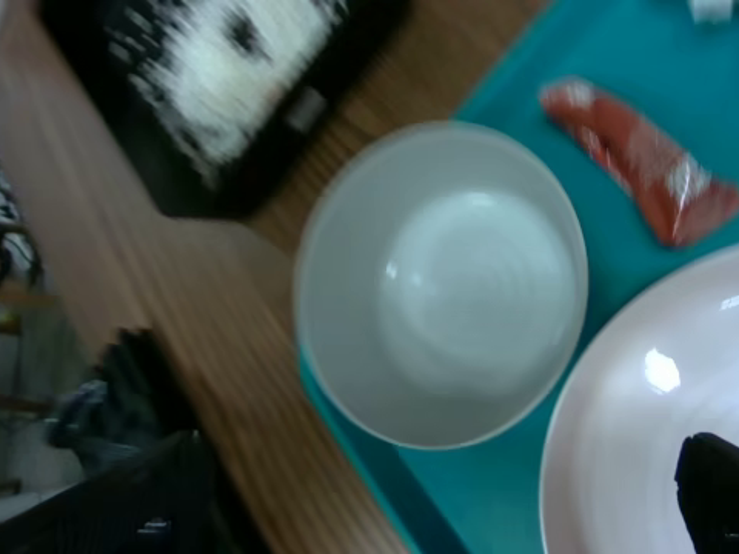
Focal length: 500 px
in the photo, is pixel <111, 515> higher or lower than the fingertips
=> Pixel <111, 515> is lower in the photo.
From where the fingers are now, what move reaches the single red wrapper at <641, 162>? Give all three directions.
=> 0.076 meters right, 0.031 meters up and 0.122 meters forward from the fingertips.
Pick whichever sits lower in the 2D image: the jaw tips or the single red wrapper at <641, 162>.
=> In the 2D image, the jaw tips appear lower than the single red wrapper at <641, 162>.
